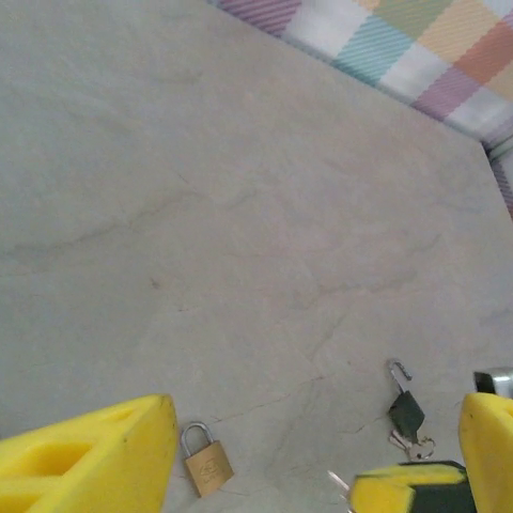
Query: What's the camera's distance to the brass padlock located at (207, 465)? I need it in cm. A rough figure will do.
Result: Approximately 26 cm.
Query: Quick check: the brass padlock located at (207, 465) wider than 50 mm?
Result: No.
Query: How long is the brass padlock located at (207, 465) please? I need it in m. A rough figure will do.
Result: Approximately 0.04 m.
